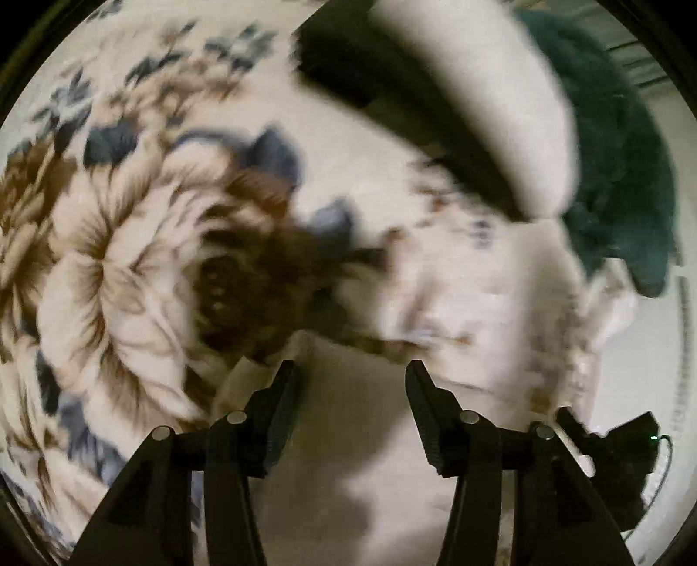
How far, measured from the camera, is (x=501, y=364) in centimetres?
24.5

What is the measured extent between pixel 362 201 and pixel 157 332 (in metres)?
0.17

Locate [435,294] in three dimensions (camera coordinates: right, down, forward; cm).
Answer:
(7.3, 0.0, 21.6)

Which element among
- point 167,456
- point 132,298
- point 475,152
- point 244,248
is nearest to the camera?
point 167,456

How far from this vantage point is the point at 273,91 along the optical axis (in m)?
0.15

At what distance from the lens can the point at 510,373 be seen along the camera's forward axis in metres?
0.25

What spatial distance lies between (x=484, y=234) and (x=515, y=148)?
0.357ft

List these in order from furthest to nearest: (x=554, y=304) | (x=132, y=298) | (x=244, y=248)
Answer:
(x=554, y=304) → (x=244, y=248) → (x=132, y=298)

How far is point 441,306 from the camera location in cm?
21.7

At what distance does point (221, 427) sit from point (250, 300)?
9.5 centimetres

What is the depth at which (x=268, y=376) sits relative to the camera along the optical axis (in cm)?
14.0

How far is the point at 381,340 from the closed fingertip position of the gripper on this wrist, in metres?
0.06

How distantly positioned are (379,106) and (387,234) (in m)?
0.11

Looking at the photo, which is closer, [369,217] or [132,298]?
[132,298]

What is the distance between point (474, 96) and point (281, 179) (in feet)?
0.49

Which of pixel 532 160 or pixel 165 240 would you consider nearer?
pixel 165 240

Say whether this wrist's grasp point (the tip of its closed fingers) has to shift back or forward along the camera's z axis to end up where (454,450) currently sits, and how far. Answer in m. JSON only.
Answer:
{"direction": "back", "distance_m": 0.064}

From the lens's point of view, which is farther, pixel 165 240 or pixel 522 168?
pixel 522 168

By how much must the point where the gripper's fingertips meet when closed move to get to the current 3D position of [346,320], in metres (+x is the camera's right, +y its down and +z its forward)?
(-0.001, -0.017, 0.048)

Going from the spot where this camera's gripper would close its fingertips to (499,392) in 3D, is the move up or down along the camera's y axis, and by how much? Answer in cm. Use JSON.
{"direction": "down", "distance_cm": 7.3}

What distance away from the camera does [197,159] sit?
0.423ft

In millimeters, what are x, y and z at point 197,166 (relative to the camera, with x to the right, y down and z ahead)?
(-92, -78, 131)

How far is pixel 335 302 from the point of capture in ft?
0.58

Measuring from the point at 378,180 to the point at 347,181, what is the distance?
29 mm

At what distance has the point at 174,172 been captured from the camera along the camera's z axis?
0.12m

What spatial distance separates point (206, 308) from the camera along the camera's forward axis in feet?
0.46

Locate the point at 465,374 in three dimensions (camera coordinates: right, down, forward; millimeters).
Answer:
(104, 73, 216)
